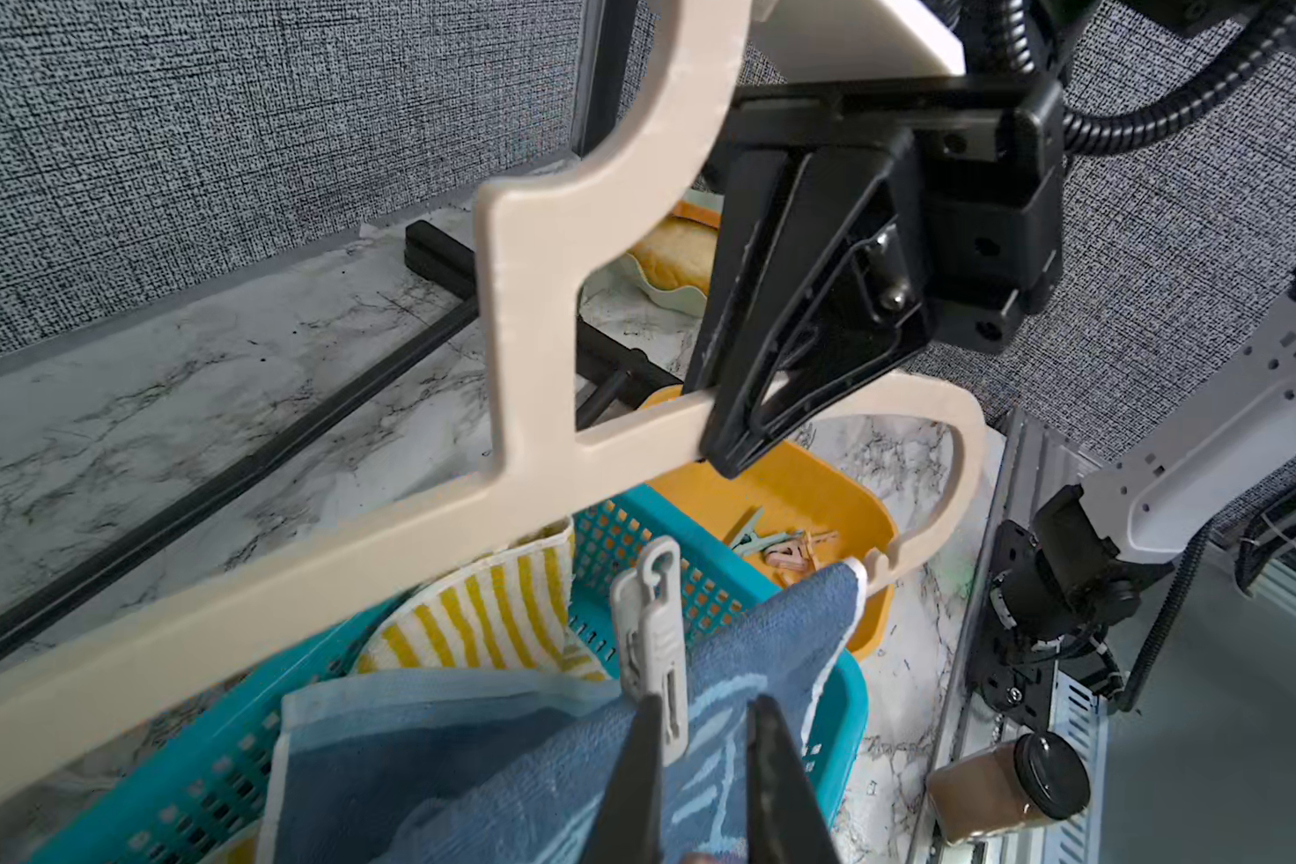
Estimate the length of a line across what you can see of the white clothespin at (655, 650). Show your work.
Physical span ≈ 1.8 cm
Opposite edges: (618, 653), (684, 649)
Span in pixels = √((684 − 618)² + (653 − 649)²) = 66 px
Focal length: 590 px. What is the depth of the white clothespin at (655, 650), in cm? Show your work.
Depth = focal length × physical span / span in pixels = 590 × 1.8 / 66 = 16.1 cm
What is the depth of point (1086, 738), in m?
0.494
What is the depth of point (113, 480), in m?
0.390
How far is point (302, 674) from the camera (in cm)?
27.6
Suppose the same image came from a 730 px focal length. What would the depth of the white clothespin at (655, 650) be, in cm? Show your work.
Depth = focal length × physical span / span in pixels = 730 × 1.8 / 66 = 19.9 cm
